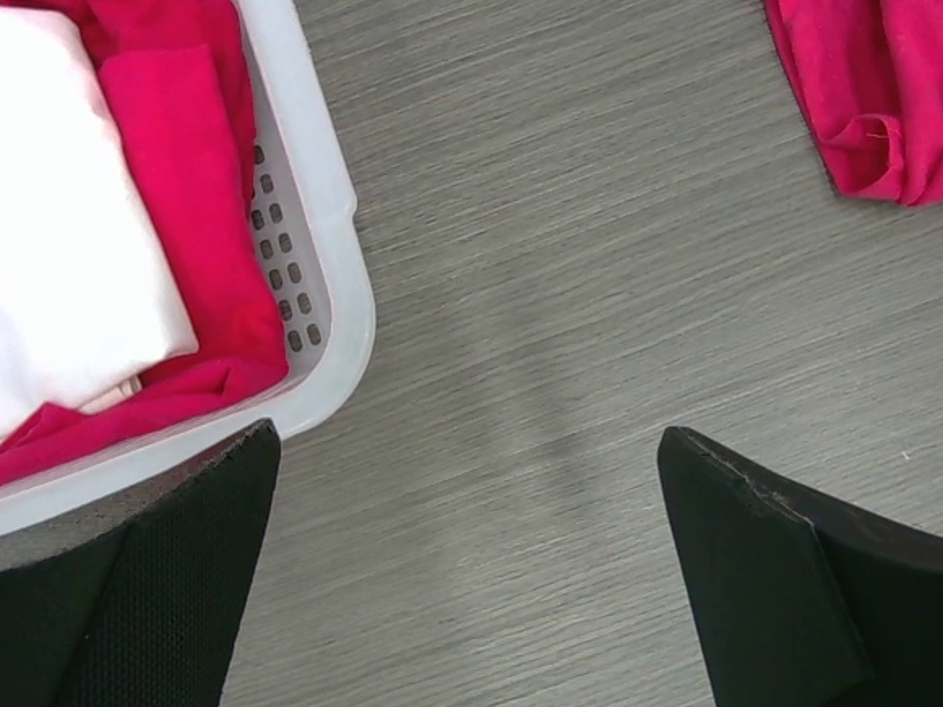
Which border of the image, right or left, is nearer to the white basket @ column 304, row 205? Left.
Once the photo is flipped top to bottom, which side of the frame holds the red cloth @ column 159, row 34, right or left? Left.
